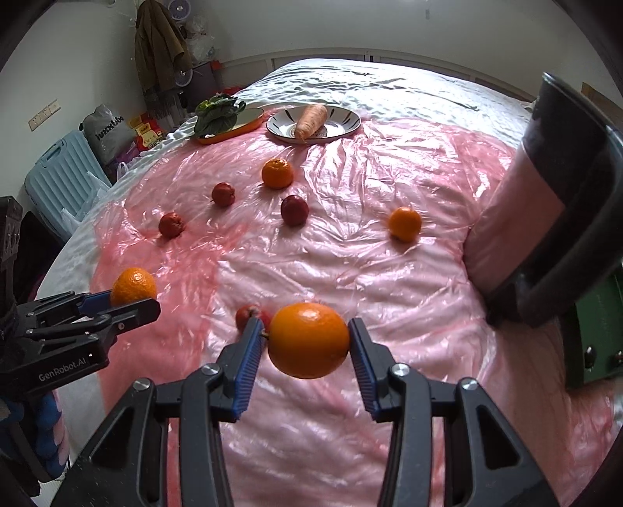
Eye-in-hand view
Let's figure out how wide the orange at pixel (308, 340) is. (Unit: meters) 0.038
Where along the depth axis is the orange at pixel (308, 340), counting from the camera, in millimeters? 102
